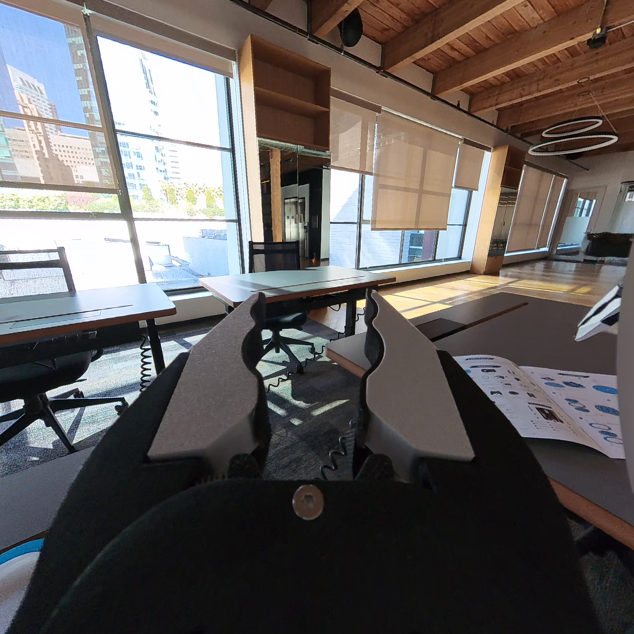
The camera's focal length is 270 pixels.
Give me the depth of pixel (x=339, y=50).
2.837 m
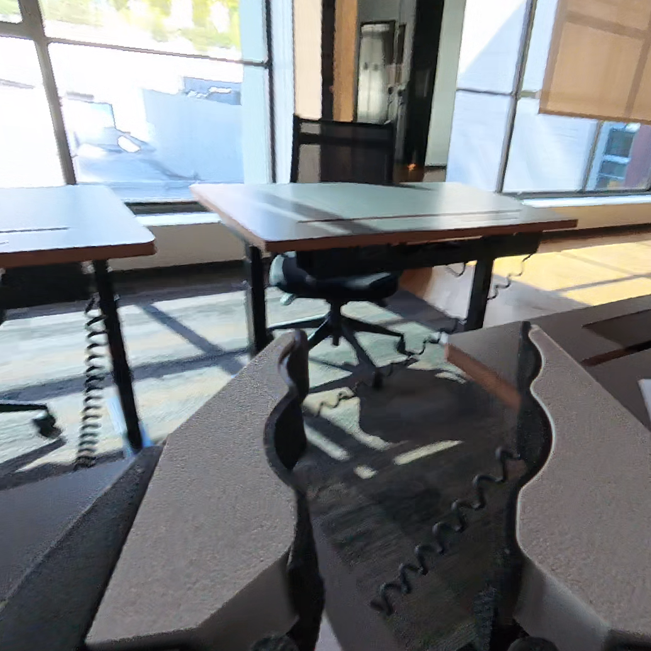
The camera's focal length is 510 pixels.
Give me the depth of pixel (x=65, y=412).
2.008 m
